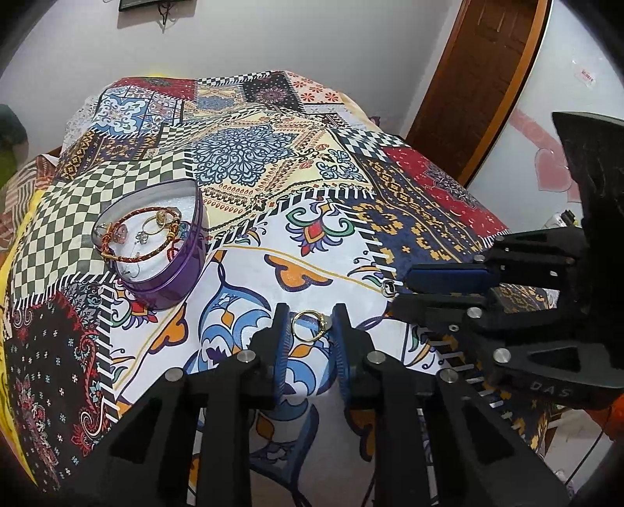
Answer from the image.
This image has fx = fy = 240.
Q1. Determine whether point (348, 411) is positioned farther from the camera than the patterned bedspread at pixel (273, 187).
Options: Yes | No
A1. No

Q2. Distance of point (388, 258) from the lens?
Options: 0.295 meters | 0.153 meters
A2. 0.153 meters

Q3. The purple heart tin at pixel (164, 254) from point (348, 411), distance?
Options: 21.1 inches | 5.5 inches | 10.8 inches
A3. 5.5 inches

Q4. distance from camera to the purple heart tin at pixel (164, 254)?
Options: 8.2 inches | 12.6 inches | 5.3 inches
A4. 5.3 inches

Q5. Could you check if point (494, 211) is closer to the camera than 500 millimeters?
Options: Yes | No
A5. No

